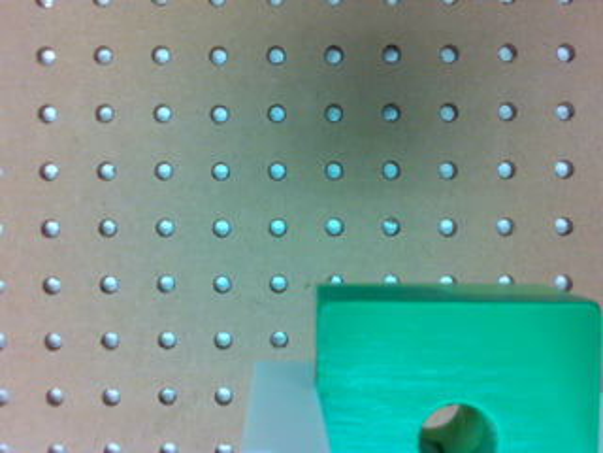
Q1. Taking 9.1 inches as the threshold, is the green block seen at (451,363) beyond it from the camera? Reply YES or NO.
A1. NO

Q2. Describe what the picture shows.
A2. A shiny green block-like object with a round hole sits at the lower right, next to a pale grey piece, in front of a brown board with a regular grid of holes.

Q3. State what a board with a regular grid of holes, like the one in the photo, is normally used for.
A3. It is normally used for mounting or hanging things with pegs, hooks or fasteners placed in its holes.

Q4. Please tell me the depth of the point at (38,138) as seen from the camera. (Unit: inches) Write numbers in words.
A4. ten inches

